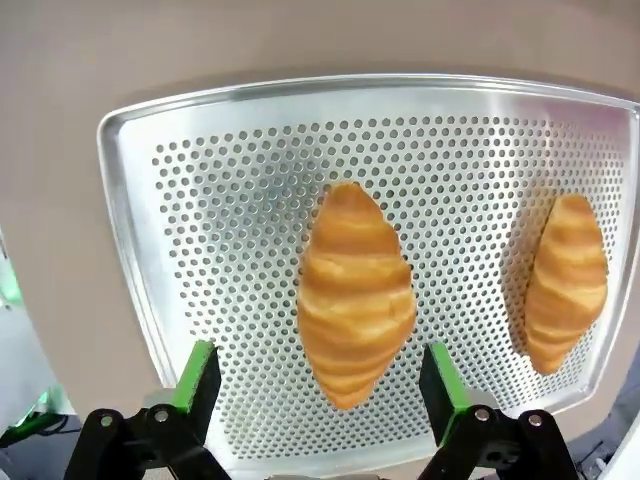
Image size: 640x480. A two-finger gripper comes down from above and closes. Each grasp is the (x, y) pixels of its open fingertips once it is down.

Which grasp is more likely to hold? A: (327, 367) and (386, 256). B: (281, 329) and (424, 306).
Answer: B

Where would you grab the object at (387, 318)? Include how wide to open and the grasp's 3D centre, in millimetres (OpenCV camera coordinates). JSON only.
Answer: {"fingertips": [[278, 312], [424, 301]], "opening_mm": 89, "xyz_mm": [20, 36, 212]}

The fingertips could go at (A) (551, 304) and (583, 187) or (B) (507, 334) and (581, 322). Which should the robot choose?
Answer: B

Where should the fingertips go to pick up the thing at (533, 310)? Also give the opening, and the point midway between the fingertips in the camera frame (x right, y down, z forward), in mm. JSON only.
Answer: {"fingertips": [[523, 253], [606, 244]], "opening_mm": 89, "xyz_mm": [176, 1, 214]}

